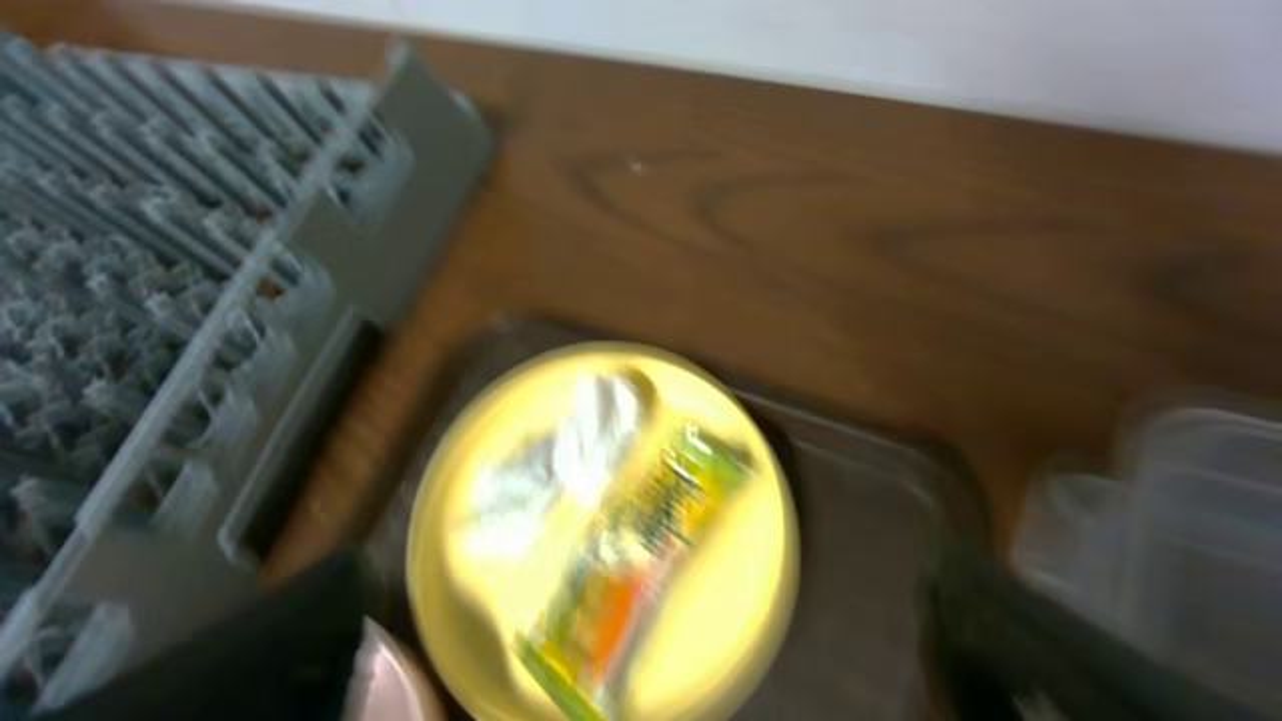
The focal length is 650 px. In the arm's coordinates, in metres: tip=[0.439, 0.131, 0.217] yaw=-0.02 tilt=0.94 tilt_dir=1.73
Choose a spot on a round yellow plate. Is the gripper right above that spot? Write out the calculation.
Round yellow plate: at (477, 597)
Where the gripper would land: (751, 666)
Offset right in the image ≈ -0.131 m
Offset up in the image ≈ 0.030 m
Image right, in the arm's axes = (cos(yaw), sin(yaw)) = (cos(-0.02), sin(-0.02)) = (1.000, -0.020)
Image up, in the arm's axes = (-sin(yaw), cos(yaw)) = (0.020, 1.000)
Move = offset right · image right + offset up · image up = -0.131 · (1.000, -0.020) + 0.030 · (0.020, 1.000) = (-0.130, 0.033) m
New position = tip + move = (0.439, 0.131) + (-0.130, 0.033) = (0.309, 0.164) m
Length of the move = √((-0.130)² + 0.033²) = 0.134 m
Lined up (within 0.02 m)? 0.134 ≥ 0.02, so no
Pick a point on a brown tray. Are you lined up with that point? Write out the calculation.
Brown tray: at (888, 497)
Where the gripper would land: (751, 666)
Offset right in the image ≈ 0.068 m
Offset up in the image ≈ 0.070 m
Image right, in the arm's axes = (cos(yaw), sin(yaw)) = (cos(-0.02), sin(-0.02)) = (1.000, -0.020)
Image up, in the arm's axes = (-sin(yaw), cos(yaw)) = (0.020, 1.000)
Move = offset right · image right + offset up · image up = 0.068 · (1.000, -0.020) + 0.070 · (0.020, 1.000) = (0.069, 0.069) m
New position = tip + move = (0.439, 0.131) + (0.069, 0.069) = (0.508, 0.200) m
Length of the move = √(0.069² + 0.069²) = 0.098 m
Lined up (within 0.02 m)? 0.098 ≥ 0.02, so no
